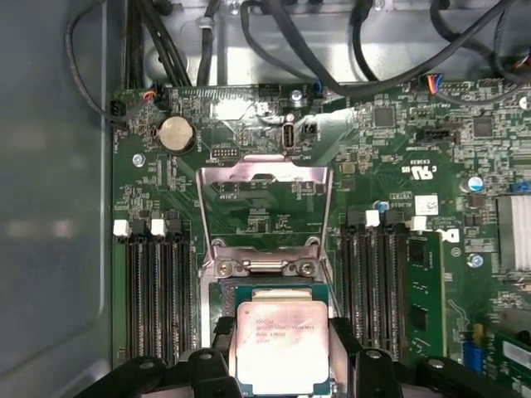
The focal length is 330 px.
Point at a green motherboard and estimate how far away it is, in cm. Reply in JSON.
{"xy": [423, 286], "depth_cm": 16.7}
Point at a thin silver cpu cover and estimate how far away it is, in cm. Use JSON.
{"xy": [280, 335], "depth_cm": 15.4}
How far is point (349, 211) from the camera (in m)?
0.19
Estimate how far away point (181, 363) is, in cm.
11.1
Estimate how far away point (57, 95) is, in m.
0.15
